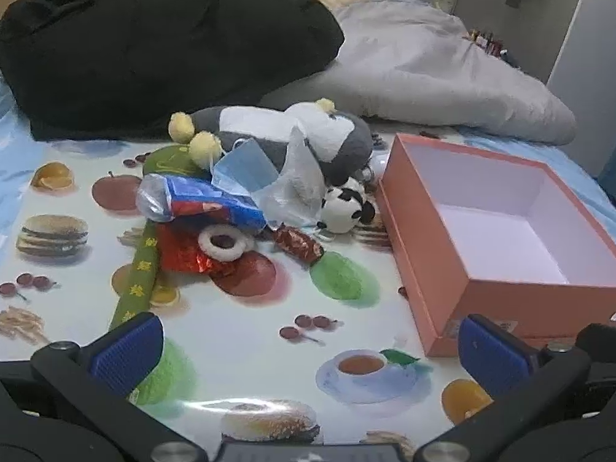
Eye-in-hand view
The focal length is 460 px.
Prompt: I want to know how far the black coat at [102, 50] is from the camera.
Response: 68.7 cm.

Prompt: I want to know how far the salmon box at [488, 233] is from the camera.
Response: 74.2 cm.

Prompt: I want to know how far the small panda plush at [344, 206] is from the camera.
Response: 62.7 cm.

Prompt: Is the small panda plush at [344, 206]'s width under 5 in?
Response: Yes

